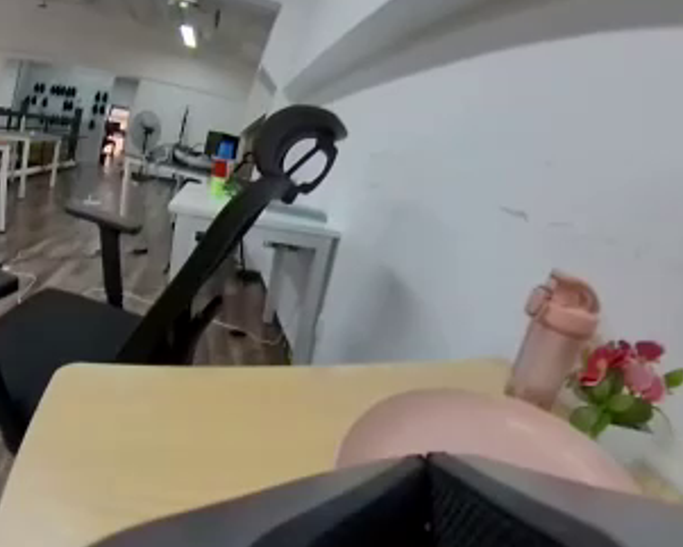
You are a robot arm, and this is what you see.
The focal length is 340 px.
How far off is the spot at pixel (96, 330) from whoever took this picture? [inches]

32 in.

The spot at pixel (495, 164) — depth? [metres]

0.60 m.

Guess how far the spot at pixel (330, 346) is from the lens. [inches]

49 in.

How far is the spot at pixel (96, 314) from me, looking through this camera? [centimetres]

89 cm.

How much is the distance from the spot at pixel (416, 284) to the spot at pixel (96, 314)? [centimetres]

88 cm.

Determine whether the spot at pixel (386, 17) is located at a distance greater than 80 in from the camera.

Nope.

